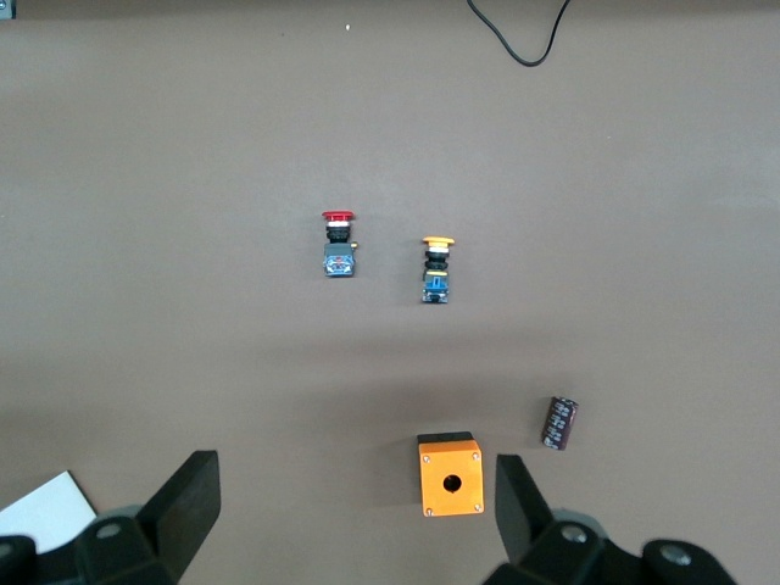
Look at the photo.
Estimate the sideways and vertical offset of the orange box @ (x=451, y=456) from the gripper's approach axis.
3.3 inches right, 6.9 inches down
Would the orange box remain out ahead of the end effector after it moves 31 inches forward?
no
